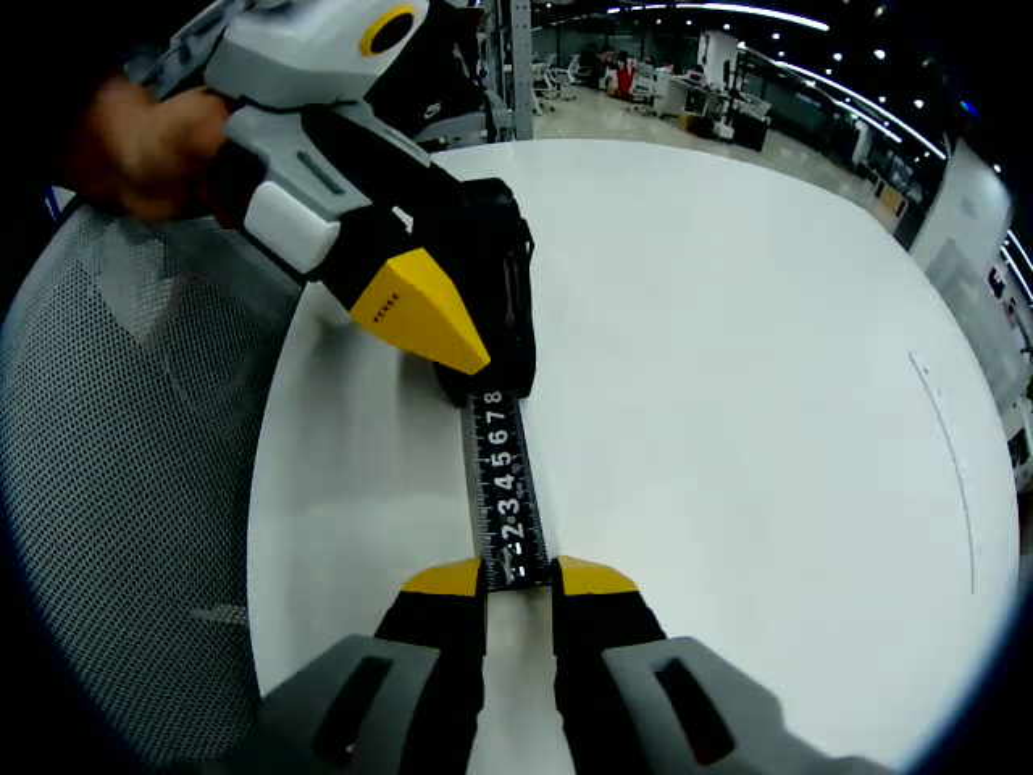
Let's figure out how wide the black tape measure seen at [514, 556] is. 25 millimetres
